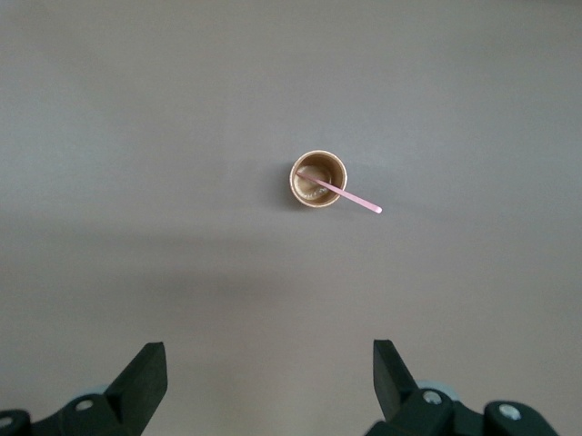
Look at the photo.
> Does the pale pink chopstick at (336, 190) lie left or right of the jaws? Tell me briefly.
Right, judging by the image.
> Does the orange-brown cup at (318, 163) lie left or right of the jaws? Tell me briefly.
Right, judging by the image.
> Compute the up-down displacement of the orange-brown cup at (318, 163) from the gripper's pointing axis in the gripper frame. Tell me briefly.
Just 10.2 cm up.
> If the gripper moves 29 cm in the direction it points, is it still short of the orange-brown cup at (318, 163), or not? (Y/N)
Y.
> Would a 60 cm advance of the TCP along its approach vector fall short of the pale pink chopstick at (336, 190)? (Y/N)
N.
